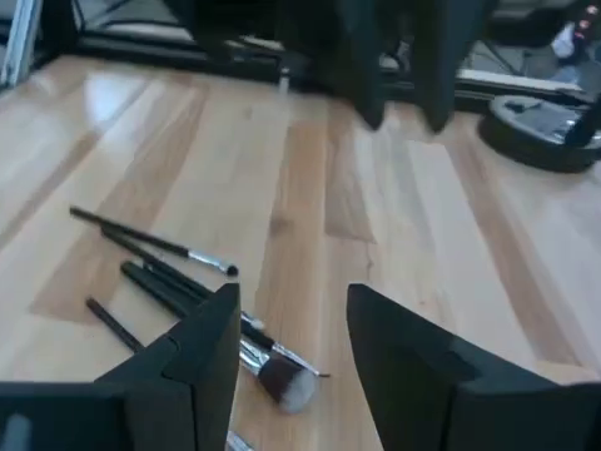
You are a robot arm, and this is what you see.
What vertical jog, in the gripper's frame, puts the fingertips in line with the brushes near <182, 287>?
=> Down: 7.2 cm.
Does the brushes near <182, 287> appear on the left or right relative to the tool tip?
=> Left.
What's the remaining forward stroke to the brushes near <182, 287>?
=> 13.3 cm.
